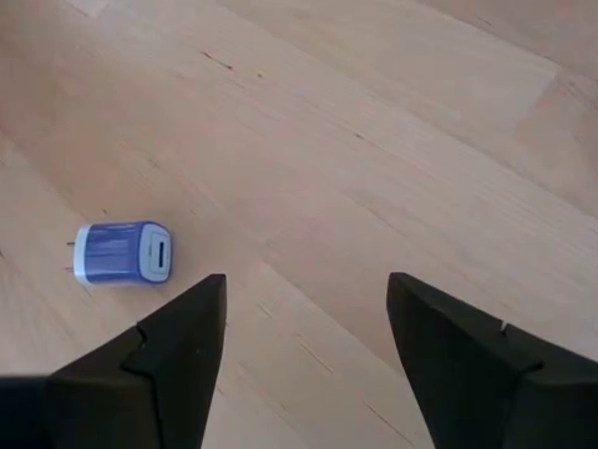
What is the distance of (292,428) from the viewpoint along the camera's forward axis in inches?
6.78

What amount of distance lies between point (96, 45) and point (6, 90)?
7.3cm

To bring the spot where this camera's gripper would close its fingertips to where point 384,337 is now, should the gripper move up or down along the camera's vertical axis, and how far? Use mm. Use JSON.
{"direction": "down", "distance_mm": 28}

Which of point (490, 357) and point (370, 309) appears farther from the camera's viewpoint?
point (370, 309)

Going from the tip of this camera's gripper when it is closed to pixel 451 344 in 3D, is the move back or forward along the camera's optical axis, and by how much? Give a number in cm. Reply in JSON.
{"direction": "back", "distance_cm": 3.3}

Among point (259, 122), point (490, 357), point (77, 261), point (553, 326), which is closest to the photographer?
point (490, 357)

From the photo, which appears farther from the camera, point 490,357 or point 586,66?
point 586,66

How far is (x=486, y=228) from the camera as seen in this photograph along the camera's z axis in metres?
0.17

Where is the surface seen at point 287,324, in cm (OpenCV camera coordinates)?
(-0.6, 4.5, 18.1)

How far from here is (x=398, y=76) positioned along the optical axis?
18.9cm

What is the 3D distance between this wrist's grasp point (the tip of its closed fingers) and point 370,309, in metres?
0.07

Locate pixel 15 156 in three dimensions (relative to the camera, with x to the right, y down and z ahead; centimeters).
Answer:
(-17.7, -4.3, 24.1)

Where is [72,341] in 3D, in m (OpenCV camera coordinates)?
(-0.120, 0.062, 0.207)

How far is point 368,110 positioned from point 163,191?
11.1cm

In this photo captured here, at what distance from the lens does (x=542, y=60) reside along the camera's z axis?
175 mm

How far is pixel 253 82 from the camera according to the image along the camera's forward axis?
0.21m

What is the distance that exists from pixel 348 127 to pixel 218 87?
7.4cm

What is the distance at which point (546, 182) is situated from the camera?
0.17 metres

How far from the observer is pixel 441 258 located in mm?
170

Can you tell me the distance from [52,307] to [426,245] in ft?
0.64

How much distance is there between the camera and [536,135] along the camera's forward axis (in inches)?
6.70

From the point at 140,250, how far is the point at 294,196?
7.4 cm

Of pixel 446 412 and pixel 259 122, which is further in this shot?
pixel 259 122

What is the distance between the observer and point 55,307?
8.40 inches

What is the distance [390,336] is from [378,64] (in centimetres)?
12.4

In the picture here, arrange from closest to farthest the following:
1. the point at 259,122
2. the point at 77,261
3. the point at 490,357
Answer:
the point at 490,357, the point at 77,261, the point at 259,122

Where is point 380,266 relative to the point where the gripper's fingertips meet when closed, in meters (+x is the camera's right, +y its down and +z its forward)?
(0.031, -0.001, 0.066)
